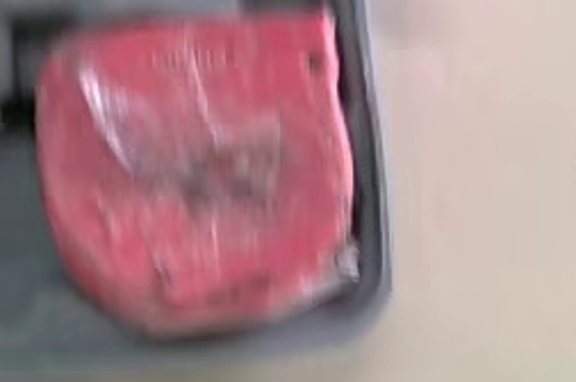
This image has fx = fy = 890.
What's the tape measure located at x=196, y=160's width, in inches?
2.2 in
